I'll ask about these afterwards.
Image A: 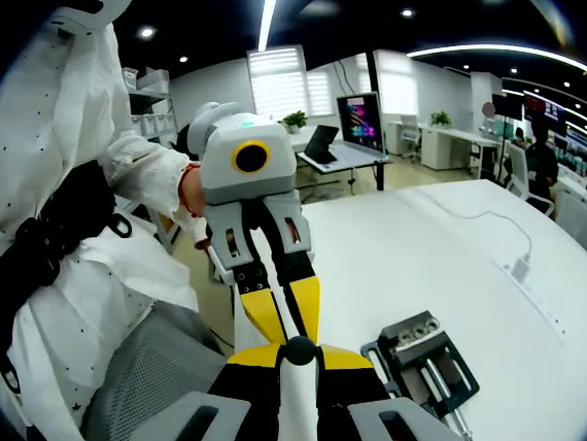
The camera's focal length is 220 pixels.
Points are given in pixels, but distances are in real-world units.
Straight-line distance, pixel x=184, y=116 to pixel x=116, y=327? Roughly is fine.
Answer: 457 cm
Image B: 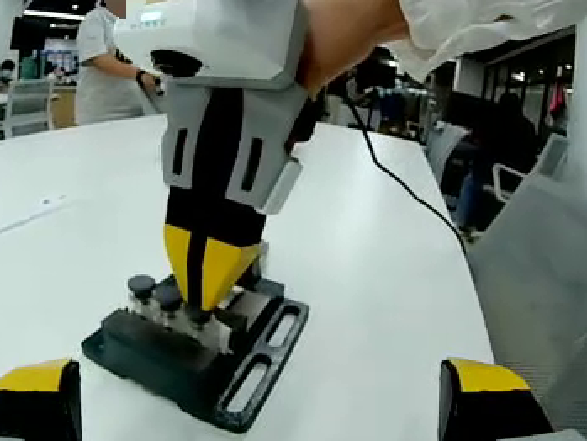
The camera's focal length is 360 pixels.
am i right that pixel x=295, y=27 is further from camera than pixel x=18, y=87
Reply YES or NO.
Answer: NO
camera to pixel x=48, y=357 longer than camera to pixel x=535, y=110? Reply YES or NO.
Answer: NO
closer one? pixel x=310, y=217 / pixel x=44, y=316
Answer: pixel x=44, y=316
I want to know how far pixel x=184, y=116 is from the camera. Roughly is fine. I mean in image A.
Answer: 363 cm
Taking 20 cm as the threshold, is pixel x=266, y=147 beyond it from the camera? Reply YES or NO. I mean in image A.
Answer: NO
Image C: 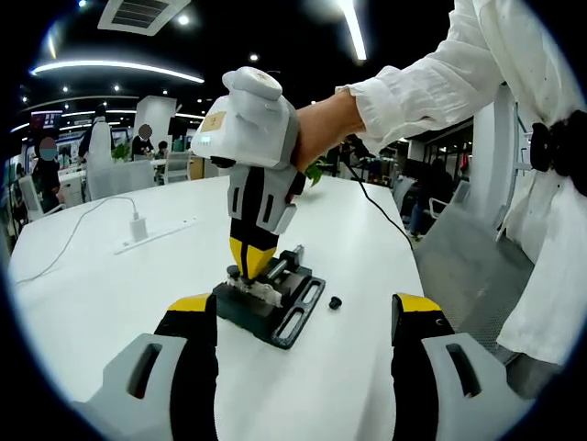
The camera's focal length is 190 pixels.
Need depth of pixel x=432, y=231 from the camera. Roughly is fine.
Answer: 42 cm
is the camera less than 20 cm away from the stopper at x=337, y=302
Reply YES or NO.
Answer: NO
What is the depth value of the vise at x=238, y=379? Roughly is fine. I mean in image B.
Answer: 23 cm
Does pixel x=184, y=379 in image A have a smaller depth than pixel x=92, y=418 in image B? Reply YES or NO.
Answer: NO
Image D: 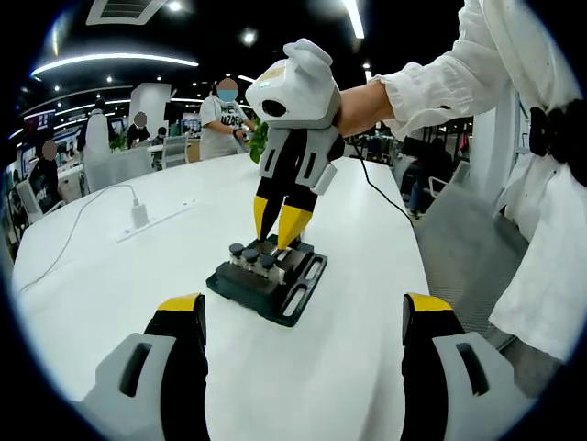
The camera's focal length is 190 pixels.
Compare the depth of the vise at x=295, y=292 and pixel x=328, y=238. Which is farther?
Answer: pixel x=328, y=238
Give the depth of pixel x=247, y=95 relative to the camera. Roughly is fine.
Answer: 14 cm
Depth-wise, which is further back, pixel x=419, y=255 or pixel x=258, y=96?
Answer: pixel x=419, y=255
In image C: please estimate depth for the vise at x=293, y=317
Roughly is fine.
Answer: 24 cm
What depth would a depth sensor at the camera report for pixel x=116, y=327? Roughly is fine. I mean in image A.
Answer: 14 cm
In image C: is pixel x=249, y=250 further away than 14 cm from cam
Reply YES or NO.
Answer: YES
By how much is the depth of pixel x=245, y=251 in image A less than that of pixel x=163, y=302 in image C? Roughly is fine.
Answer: 5 cm
